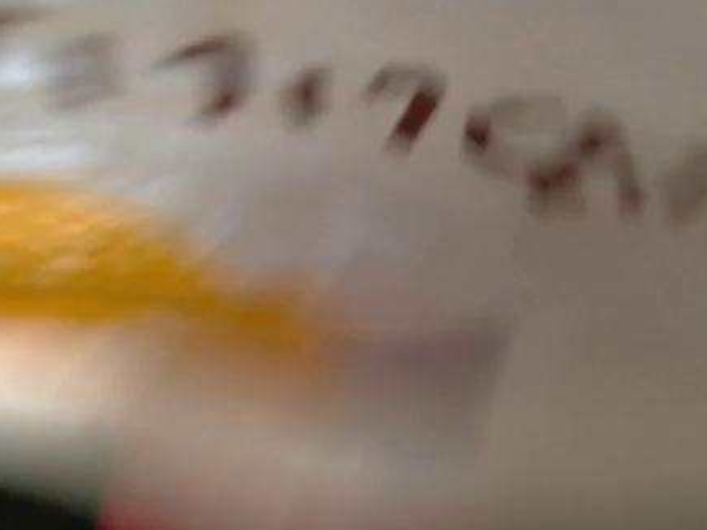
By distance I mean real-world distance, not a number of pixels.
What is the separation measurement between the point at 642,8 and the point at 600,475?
0.13m

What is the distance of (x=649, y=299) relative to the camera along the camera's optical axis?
0.16m

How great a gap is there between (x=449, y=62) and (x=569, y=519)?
0.391ft

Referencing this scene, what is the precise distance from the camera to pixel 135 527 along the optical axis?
11.2cm

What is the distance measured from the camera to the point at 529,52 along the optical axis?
0.16 metres

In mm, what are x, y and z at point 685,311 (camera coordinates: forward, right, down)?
(160, 84, 12)

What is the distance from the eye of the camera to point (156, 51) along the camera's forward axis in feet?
0.57

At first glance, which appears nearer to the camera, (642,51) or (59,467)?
(59,467)

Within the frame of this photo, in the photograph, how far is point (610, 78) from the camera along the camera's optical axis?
0.526 ft

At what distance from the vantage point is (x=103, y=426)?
0.325 feet

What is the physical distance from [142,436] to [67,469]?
0.03 m

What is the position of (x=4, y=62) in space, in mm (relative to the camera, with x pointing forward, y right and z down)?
(179, -100, -58)

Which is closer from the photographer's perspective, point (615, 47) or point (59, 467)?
point (59, 467)

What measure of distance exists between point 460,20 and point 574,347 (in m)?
0.09

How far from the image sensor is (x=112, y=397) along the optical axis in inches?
4.15

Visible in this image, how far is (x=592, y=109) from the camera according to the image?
0.16 m

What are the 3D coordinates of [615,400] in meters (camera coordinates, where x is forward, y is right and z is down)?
(0.163, 0.067, 0.035)

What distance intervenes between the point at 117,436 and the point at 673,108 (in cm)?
14.8

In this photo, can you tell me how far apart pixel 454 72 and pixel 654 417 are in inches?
4.00

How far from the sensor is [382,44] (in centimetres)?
16.6
